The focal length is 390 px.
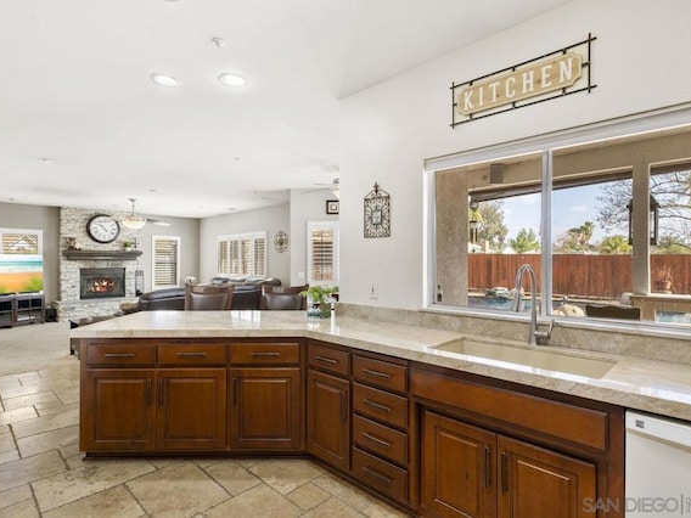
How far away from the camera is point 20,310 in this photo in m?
8.12

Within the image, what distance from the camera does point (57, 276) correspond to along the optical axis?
357 inches

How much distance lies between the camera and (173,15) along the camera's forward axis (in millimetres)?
2139

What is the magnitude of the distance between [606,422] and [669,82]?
60.3 inches

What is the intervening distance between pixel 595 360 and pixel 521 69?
5.35ft

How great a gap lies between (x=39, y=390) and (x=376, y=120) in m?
4.35

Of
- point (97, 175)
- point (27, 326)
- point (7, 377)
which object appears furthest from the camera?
point (27, 326)

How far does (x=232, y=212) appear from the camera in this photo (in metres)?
10.4

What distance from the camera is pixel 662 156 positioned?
1989mm

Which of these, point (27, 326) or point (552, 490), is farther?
point (27, 326)

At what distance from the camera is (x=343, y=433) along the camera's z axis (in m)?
2.36

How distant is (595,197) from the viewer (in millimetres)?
2207

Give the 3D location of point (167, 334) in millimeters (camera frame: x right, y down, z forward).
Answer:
(-1165, 496, 2511)

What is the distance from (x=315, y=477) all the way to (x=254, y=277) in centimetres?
742

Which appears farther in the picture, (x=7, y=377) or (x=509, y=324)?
(x=7, y=377)

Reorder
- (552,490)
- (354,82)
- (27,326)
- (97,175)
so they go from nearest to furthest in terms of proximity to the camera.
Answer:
(552,490), (354,82), (97,175), (27,326)

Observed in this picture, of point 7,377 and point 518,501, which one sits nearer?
point 518,501

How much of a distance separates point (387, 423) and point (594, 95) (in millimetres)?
2031

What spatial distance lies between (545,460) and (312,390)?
1.39 metres

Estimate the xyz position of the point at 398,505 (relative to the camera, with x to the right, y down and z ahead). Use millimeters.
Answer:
(290, 1358, 2140)

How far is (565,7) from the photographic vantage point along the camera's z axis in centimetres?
208

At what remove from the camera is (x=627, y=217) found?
2.11 metres

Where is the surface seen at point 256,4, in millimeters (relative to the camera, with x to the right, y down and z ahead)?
(-479, -1362, 2063)
